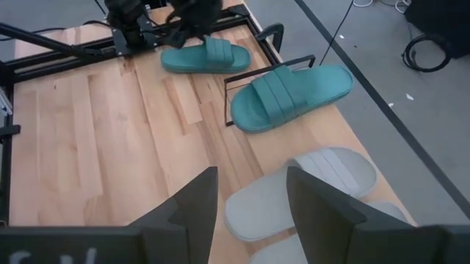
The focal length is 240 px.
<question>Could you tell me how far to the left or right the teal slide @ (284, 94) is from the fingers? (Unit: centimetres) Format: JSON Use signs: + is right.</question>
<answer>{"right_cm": 7.8}</answer>
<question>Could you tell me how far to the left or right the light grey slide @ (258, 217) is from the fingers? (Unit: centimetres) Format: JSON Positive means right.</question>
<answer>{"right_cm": 2.6}</answer>
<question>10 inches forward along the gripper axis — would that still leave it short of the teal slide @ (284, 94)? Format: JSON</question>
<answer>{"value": true}</answer>
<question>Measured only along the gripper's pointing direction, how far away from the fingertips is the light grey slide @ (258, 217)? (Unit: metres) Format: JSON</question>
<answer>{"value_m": 0.187}</answer>
